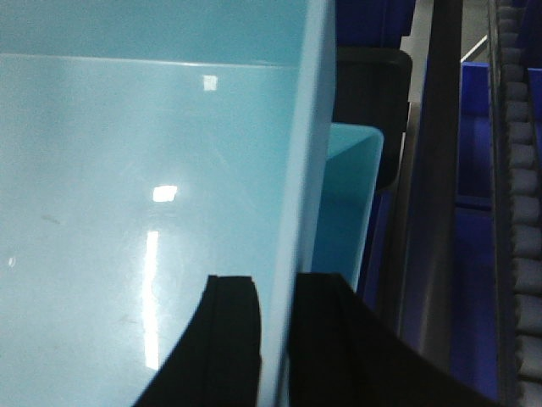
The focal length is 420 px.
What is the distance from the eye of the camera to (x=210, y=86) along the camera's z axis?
219 mm

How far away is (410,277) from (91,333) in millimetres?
244

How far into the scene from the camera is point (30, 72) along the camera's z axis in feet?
0.762

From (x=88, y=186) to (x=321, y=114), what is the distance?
0.136 metres

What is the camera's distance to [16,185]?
22.0 cm

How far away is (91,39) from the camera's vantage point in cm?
21.9

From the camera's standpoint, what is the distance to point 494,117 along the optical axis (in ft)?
1.691

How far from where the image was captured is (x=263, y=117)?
0.697 feet

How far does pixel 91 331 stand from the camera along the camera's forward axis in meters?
0.197

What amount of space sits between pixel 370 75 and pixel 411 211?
0.231m

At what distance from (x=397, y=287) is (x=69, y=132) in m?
0.268

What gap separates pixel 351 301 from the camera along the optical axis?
96 mm

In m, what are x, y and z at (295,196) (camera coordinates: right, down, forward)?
(0.007, 0.001, 0.108)

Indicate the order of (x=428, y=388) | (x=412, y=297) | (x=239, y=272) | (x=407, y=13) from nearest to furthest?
(x=428, y=388) → (x=239, y=272) → (x=412, y=297) → (x=407, y=13)

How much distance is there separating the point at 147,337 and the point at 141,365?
1.2cm

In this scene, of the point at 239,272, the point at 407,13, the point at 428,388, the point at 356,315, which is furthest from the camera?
the point at 407,13

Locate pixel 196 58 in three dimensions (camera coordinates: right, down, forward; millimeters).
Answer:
(-38, -69, 219)

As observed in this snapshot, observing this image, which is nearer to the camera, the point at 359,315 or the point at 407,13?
the point at 359,315

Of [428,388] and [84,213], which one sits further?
[84,213]

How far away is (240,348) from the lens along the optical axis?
8.3 centimetres

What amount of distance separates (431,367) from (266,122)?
0.513 ft

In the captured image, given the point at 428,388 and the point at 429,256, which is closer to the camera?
the point at 428,388

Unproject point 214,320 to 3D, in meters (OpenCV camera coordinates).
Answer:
(-0.012, 0.028, 0.089)
